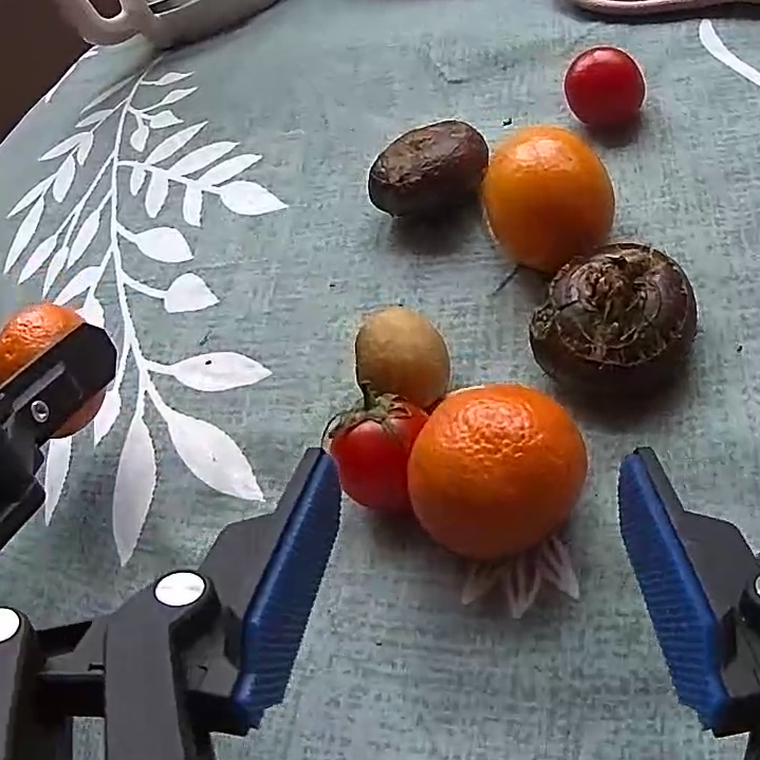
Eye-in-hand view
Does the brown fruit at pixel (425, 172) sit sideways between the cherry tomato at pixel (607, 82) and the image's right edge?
no

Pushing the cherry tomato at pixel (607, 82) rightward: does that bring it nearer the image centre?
no

